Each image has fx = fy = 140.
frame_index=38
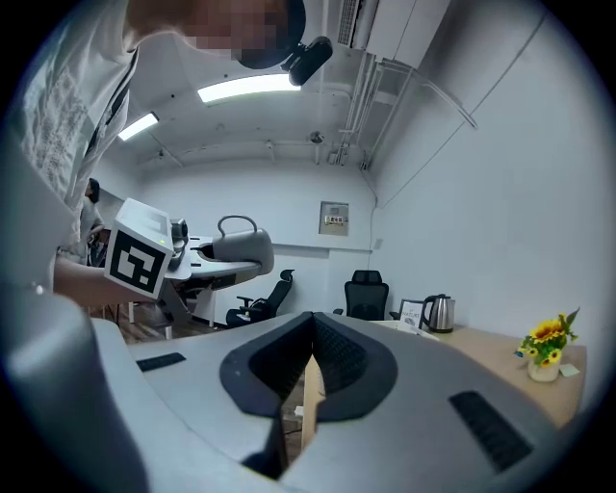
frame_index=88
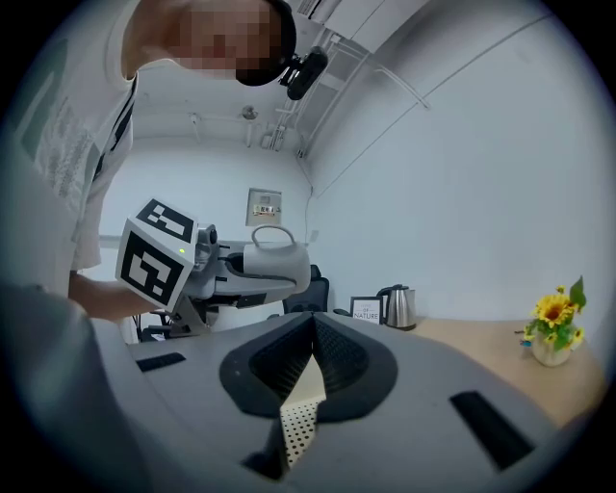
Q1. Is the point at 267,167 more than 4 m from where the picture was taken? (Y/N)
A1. N

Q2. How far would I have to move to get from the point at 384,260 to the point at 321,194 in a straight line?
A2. Approximately 1.25 m

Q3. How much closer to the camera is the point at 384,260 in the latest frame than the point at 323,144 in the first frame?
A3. 1.06 m

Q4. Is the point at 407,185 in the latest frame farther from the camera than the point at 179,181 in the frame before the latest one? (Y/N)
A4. N

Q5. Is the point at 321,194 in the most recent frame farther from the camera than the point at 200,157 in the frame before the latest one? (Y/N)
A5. N

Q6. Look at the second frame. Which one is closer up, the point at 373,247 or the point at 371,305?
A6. The point at 371,305

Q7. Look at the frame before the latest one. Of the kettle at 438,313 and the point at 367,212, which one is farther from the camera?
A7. The point at 367,212

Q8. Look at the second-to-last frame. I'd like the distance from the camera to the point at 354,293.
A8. Approximately 1.67 m

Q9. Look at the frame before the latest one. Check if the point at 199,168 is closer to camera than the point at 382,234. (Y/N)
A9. N

